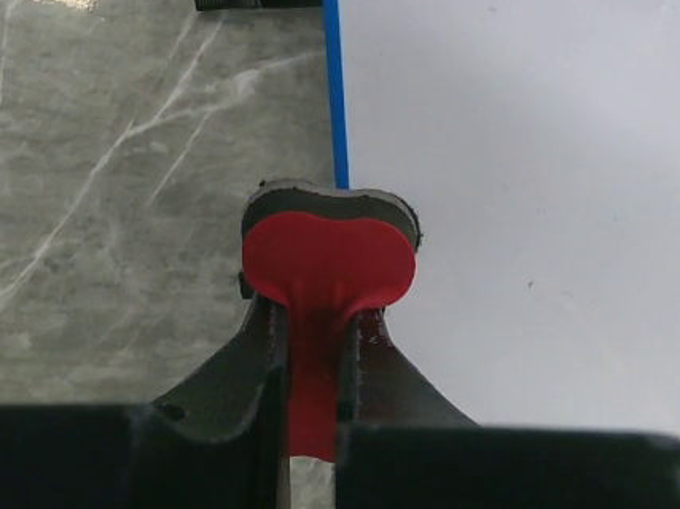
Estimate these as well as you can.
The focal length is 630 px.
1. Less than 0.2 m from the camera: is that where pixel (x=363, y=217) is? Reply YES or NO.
YES
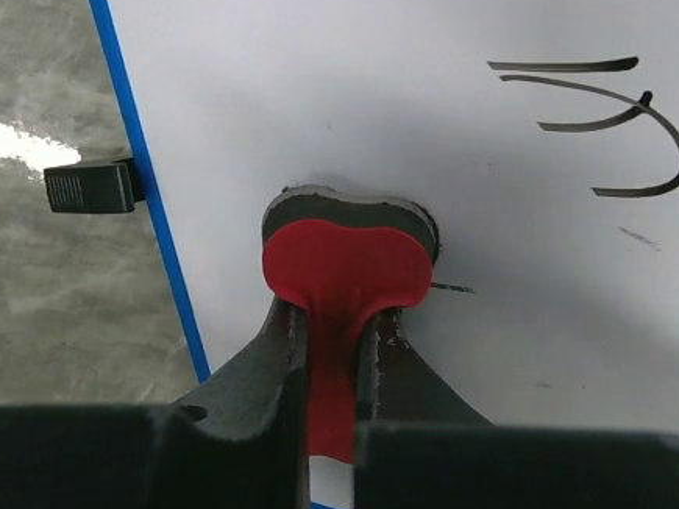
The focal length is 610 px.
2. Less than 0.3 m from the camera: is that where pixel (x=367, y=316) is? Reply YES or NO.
YES
